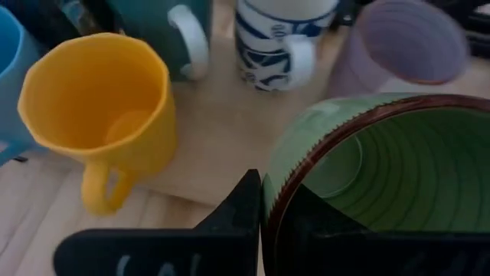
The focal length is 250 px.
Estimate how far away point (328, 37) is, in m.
0.37
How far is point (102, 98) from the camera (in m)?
0.22
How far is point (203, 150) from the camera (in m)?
0.25
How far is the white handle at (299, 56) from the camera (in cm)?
18.9
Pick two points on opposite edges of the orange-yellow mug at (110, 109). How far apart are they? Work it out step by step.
Physical size ~ 8.3 cm
Edges: (55, 151), (166, 68)
Size in pixels = sqrt((166 - 55)**2 + (151 - 68)**2) = 139 px
